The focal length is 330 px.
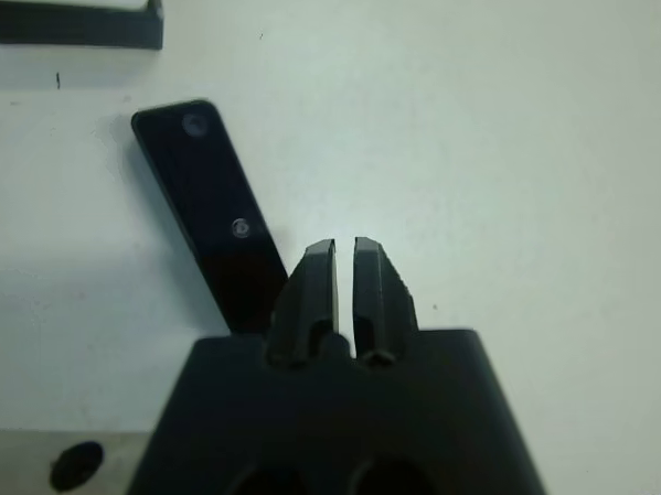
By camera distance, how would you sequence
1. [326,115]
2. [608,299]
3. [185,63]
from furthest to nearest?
[608,299] → [326,115] → [185,63]

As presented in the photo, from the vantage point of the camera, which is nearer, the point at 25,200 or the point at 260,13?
the point at 25,200

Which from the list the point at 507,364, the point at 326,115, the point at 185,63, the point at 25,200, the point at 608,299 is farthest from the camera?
the point at 608,299

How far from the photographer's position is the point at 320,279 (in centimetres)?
9.2

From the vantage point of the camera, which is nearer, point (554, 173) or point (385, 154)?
point (385, 154)

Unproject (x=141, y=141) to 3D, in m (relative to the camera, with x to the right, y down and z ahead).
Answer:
(-0.063, -0.035, 0.114)

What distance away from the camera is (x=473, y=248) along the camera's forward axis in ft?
0.651

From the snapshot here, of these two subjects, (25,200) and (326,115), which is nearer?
(25,200)

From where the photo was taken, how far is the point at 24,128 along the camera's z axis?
105 mm

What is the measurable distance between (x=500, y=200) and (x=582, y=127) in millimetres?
113

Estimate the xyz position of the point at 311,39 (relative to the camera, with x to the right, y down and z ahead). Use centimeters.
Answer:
(-0.8, -9.2, 14.8)

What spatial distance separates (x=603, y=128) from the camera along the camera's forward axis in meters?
0.263

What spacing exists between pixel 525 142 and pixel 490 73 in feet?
0.171

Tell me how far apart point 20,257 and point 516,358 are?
10.50 inches

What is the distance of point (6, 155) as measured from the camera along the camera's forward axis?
10.3 cm

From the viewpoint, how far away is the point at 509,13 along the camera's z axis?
0.207m

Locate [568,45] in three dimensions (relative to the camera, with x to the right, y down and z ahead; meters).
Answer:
(0.176, -0.150, 0.238)

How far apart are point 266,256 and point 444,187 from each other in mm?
112

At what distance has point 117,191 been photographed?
0.384 ft

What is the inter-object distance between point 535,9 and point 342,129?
0.596 ft

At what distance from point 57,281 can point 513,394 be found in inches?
10.27

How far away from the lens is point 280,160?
0.469 ft

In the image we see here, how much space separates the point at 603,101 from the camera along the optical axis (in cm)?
26.1
